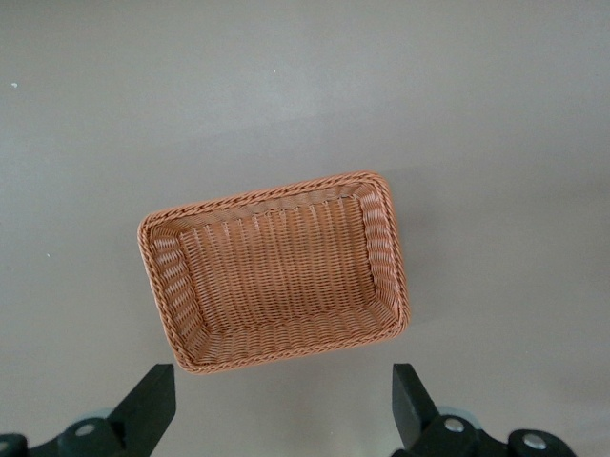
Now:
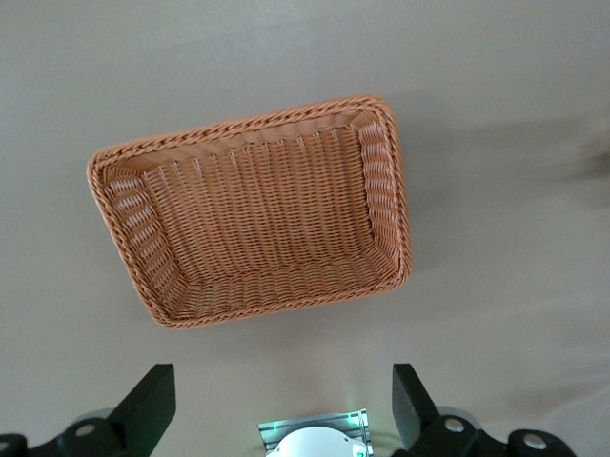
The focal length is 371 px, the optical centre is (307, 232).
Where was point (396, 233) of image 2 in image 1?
[395, 285]
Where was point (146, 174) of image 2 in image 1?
[182, 235]
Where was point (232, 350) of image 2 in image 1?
[245, 401]
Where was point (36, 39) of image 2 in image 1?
[110, 131]
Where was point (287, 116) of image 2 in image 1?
[302, 187]
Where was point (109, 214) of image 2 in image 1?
[151, 266]
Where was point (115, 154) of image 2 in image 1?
[162, 217]
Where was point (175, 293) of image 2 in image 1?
[199, 341]
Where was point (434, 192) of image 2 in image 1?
[426, 251]
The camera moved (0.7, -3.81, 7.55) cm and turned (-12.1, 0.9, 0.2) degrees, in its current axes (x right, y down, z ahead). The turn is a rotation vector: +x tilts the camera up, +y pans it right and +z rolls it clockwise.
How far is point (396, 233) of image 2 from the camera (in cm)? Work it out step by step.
In image 1: (395, 285)
Lens distortion: small
Corrected for the turn = (395, 285) rotated by (12.1, -0.9, -0.2) degrees = (388, 206)
Disparity in y = 206 - 233 = -27 px
Pixels from centre = 206 - 232 = -26 px
Depth = (focal length * move down - pixels from centre * move ahead) / disparity = (371 * (-3.81) - (-26) * 7.55) / (-27) = (-1413.51 - (-196.3)) / (-27) = -1217.21 / (-27) = 45.1 cm
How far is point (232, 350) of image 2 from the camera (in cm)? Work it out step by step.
In image 1: (245, 401)
Lens distortion: small
Corrected for the turn = (245, 401) rotated by (12.1, -0.9, -0.2) degrees = (244, 314)
Disparity in y = 314 - 350 = -36 px
Pixels from centre = 314 - 232 = 82 px
Depth = (focal length * move down - pixels from centre * move ahead) / disparity = (371 * (-3.81) - 82 * 7.55) / (-36) = (-1413.51 - 619.1) / (-36) = -2032.61 / (-36) = 56.5 cm
